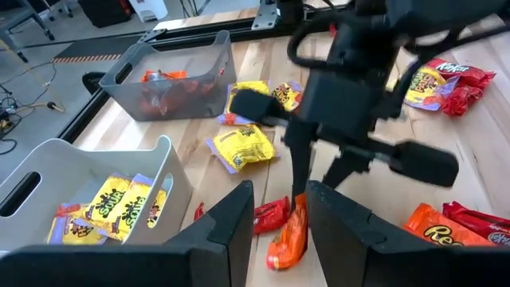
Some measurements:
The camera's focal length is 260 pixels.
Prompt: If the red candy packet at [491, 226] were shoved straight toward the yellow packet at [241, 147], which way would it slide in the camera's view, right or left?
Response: left

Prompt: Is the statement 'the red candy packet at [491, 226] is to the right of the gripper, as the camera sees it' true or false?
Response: true

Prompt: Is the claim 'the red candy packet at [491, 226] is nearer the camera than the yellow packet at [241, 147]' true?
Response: yes

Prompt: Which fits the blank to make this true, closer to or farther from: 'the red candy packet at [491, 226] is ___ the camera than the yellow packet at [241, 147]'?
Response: closer to

